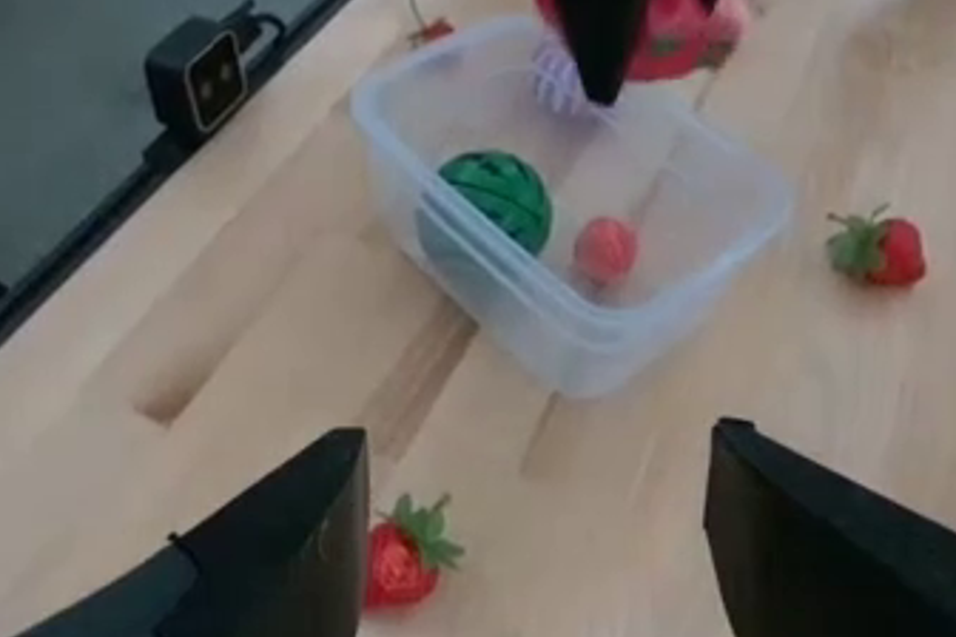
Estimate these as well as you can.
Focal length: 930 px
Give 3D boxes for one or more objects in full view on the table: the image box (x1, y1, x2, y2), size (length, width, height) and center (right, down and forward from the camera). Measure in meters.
red strawberry: [828, 208, 928, 287], [0.047, 0.026, 0.024], [0.194, -0.032, 0.456] m

